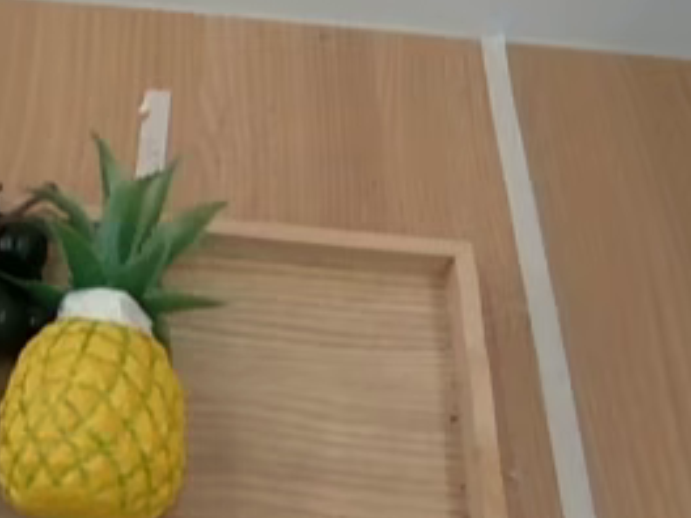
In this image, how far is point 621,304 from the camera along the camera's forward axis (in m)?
0.438

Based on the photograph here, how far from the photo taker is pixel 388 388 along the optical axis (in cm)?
38.2

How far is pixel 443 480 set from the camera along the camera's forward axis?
0.362m

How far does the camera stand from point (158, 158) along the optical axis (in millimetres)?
440

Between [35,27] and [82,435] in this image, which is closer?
[82,435]

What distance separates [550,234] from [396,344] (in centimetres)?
10.2

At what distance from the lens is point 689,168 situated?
496 millimetres

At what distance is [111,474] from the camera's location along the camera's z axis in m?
0.286

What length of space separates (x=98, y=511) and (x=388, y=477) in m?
0.111

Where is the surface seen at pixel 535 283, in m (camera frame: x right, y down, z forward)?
(0.077, 0.011, 0.437)

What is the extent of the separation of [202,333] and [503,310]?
126 mm

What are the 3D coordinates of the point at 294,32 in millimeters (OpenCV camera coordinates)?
(-26, -111, 506)

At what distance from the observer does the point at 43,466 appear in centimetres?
28.4

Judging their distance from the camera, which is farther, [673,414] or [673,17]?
[673,17]

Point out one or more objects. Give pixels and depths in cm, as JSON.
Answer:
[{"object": "yellow pineapple", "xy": [92, 406], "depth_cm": 29.0}, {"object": "wooden tray", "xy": [352, 464], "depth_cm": 35.9}]

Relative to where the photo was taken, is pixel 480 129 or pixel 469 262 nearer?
pixel 469 262

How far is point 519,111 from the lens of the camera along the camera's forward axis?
49.9 centimetres

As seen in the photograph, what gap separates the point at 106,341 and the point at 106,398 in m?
0.021
